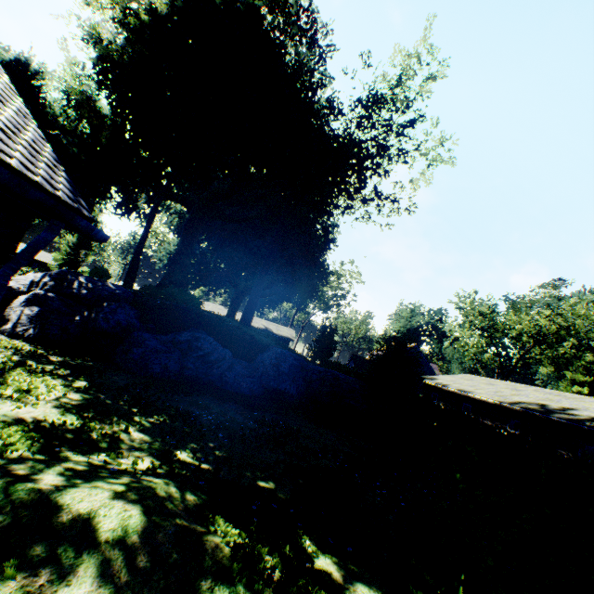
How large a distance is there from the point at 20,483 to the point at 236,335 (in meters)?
13.0

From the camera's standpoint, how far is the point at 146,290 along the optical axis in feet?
87.3

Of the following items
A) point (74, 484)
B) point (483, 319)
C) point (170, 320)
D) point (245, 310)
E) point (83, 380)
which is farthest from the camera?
point (483, 319)

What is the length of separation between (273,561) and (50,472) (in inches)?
126

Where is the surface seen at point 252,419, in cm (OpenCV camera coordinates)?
(-156, 433, 1053)

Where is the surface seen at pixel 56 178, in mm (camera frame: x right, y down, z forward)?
(-2541, -1248, 3133)

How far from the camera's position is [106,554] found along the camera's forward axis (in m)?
2.97

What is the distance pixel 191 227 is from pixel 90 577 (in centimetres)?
3098

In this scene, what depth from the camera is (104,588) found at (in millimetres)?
2666

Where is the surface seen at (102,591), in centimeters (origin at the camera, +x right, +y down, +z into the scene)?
(-173, 262, 264)

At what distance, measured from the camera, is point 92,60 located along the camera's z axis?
21766mm

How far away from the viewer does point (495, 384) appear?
90.7 ft

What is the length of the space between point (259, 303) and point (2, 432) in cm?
4652

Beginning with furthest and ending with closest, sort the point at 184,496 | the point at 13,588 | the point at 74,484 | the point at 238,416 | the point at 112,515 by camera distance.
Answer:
the point at 238,416 > the point at 184,496 > the point at 74,484 > the point at 112,515 > the point at 13,588

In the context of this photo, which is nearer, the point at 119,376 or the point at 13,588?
the point at 13,588

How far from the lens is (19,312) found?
38.5 ft

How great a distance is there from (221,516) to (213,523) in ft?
1.29

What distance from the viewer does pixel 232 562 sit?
3.44 meters

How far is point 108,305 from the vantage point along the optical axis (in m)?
13.8

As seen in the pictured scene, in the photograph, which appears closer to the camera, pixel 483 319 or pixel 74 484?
pixel 74 484

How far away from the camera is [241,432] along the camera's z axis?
29.0 ft

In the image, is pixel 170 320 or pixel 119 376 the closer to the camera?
pixel 119 376

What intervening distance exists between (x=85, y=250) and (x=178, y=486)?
80680 mm
